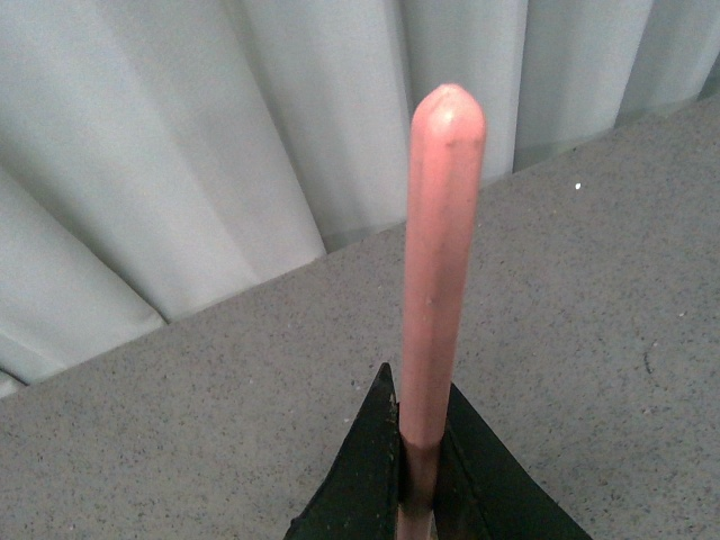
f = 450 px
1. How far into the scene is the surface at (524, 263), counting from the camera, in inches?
Around 15.3 in.
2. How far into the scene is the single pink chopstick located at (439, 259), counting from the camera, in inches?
Around 2.4 in.
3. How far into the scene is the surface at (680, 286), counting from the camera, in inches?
Around 13.7 in.
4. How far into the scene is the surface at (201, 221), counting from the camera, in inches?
Around 14.2 in.
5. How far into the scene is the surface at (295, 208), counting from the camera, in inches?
Around 15.6 in.
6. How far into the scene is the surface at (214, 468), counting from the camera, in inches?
Around 13.1 in.
